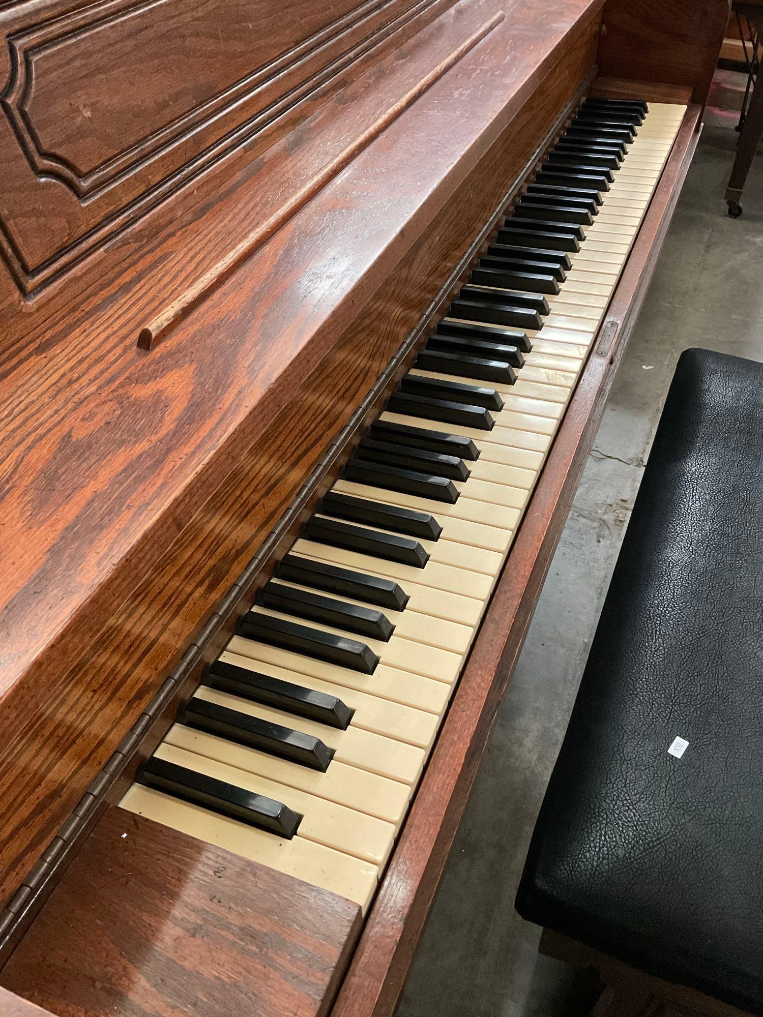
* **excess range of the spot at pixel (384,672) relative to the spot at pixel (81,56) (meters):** 0.120
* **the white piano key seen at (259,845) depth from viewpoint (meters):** 0.610
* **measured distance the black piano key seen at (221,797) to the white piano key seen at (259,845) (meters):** 0.033
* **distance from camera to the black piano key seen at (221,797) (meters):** 0.617
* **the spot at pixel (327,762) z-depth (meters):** 0.643
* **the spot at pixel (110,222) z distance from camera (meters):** 0.602
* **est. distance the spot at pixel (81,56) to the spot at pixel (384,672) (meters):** 0.373
